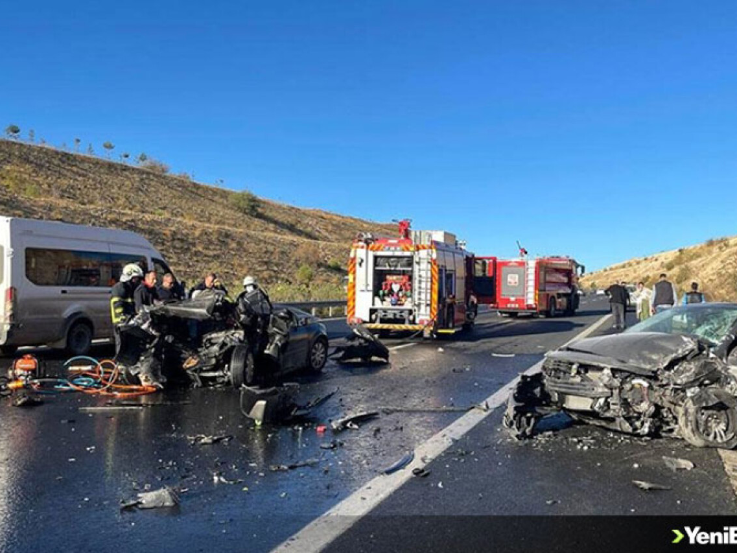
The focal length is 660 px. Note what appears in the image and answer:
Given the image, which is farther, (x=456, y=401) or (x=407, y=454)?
(x=456, y=401)

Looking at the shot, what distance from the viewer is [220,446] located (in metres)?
6.09

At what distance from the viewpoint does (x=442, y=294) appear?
16.7 metres

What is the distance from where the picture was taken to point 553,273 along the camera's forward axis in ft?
97.0

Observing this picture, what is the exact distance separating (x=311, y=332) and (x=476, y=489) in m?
6.04

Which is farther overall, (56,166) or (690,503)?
(56,166)

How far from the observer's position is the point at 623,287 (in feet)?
63.1

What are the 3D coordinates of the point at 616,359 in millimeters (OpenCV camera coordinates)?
(2411, 806, 6362)

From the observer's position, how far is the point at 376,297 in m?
16.7

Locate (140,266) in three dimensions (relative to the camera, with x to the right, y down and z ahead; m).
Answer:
(-3.98, -0.17, 11.61)

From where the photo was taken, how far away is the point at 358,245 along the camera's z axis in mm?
17069

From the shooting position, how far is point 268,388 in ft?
28.9

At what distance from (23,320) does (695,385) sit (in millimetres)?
9990

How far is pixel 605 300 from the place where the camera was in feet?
172

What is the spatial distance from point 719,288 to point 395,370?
3071cm

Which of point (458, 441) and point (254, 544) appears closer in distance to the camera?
point (254, 544)

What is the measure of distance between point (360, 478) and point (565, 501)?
155 cm

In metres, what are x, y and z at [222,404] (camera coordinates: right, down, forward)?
(-1.78, 1.56, 8.04)

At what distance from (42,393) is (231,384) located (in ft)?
7.72

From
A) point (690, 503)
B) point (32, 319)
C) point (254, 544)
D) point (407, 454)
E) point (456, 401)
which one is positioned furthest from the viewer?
point (32, 319)

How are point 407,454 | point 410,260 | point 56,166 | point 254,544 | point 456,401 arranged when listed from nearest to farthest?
point 254,544 < point 407,454 < point 456,401 < point 410,260 < point 56,166

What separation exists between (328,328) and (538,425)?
41.4 feet

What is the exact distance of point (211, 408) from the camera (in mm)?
7838
